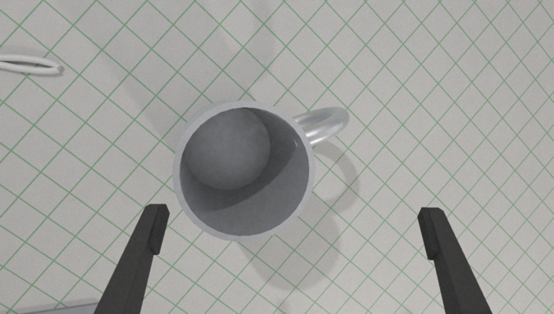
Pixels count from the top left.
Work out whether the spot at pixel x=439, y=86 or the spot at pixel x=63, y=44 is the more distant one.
spot at pixel x=439, y=86
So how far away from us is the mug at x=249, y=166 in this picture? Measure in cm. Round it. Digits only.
27
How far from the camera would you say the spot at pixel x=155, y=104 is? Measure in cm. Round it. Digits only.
26
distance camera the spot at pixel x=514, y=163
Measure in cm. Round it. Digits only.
32
